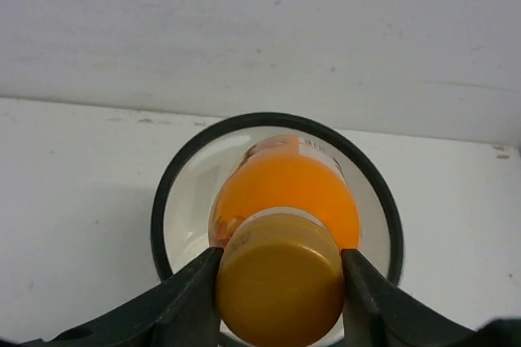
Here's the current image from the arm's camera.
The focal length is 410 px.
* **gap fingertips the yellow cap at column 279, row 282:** 1 inch
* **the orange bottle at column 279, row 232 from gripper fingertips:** 1 inch
